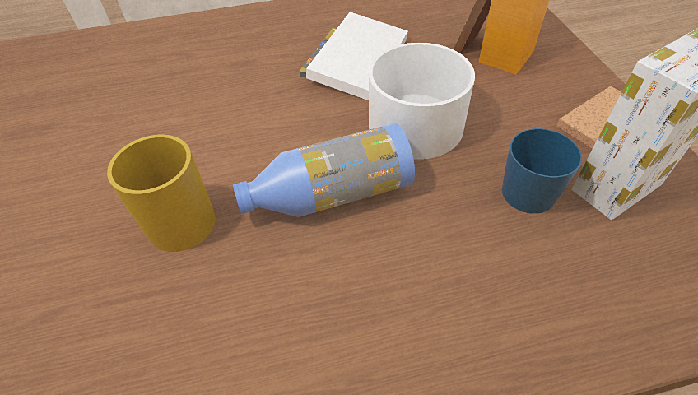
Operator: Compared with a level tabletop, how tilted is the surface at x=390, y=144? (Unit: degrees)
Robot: 20°.
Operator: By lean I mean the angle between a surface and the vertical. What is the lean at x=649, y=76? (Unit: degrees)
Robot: 0°.
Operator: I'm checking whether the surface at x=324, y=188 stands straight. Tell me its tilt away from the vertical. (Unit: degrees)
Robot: 26°.
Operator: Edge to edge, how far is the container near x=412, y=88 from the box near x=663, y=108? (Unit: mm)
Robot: 129 millimetres.
